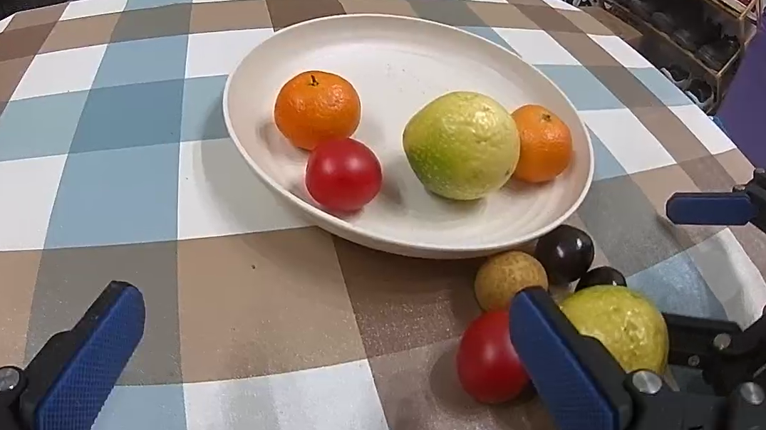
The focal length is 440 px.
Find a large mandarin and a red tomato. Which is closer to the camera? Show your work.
Large mandarin: pixel (317, 109), depth ≈ 20.2 cm
Red tomato: pixel (343, 174), depth ≈ 17.7 cm
Comparison: 17.7 < 20.2
Closer to the camera: red tomato
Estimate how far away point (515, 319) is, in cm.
10.4
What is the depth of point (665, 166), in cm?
24.4
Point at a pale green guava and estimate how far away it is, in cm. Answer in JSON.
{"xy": [461, 146], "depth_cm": 17.1}
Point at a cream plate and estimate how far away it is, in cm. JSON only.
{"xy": [395, 55], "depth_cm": 29.7}
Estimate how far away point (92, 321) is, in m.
0.08
